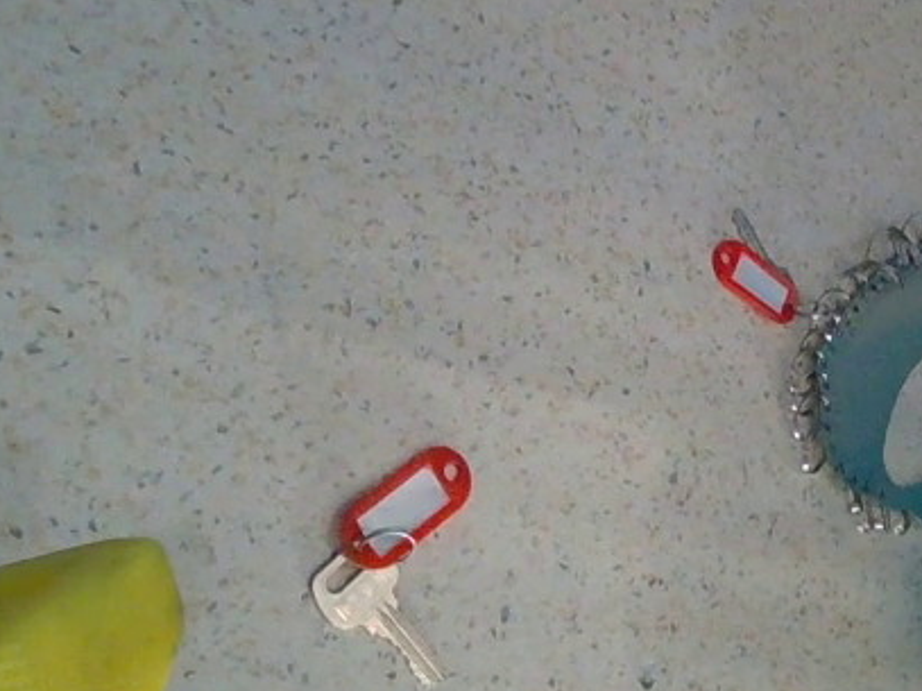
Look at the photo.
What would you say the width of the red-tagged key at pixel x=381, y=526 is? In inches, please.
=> 0.9 inches
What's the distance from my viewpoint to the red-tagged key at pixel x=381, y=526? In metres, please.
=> 0.270 metres
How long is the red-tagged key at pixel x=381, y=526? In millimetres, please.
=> 47 millimetres
